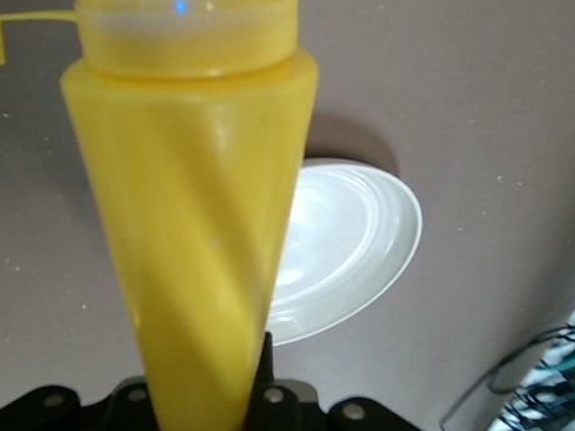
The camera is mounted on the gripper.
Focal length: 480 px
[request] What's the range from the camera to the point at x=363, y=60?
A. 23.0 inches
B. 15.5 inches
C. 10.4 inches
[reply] C
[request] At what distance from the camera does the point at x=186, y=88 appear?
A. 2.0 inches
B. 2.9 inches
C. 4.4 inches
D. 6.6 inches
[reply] B
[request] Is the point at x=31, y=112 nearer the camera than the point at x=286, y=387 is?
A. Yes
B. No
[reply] B
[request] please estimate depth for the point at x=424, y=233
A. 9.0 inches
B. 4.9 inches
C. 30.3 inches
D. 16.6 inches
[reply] D
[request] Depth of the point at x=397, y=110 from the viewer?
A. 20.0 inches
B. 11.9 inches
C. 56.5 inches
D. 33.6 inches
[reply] B
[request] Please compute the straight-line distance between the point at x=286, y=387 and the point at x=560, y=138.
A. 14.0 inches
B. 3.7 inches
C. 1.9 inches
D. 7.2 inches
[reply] A
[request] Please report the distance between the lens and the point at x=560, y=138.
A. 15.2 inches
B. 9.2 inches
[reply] A
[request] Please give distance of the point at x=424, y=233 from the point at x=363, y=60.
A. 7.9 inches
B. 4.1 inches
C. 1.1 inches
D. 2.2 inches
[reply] A
